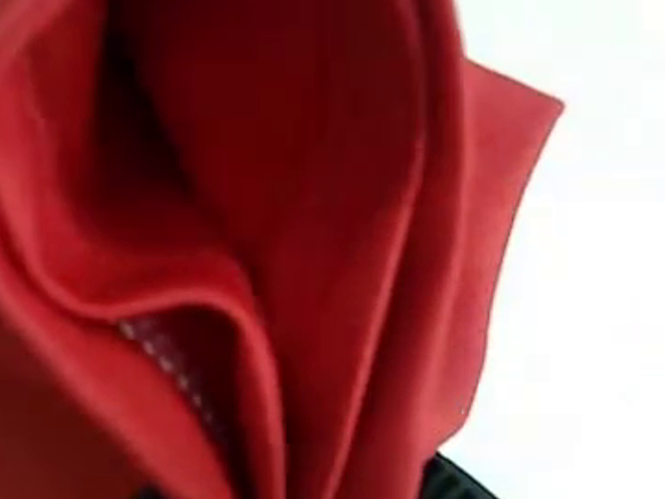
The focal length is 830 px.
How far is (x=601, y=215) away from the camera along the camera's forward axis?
354 millimetres

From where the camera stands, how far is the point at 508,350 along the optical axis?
32.5 centimetres

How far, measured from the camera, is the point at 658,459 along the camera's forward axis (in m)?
0.35

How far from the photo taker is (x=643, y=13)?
379 mm

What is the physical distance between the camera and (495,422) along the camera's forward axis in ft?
1.04

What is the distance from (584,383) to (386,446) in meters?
0.26

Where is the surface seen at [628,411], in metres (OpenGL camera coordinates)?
(0.125, -0.068, -0.344)

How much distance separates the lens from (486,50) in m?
0.34

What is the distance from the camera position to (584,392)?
0.34 m

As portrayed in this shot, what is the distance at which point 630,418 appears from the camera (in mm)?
343

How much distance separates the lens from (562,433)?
0.33 meters

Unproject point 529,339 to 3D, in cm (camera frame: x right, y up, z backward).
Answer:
(7.9, -3.6, -33.0)

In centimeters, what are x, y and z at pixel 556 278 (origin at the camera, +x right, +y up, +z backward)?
(9.2, -1.2, -34.0)
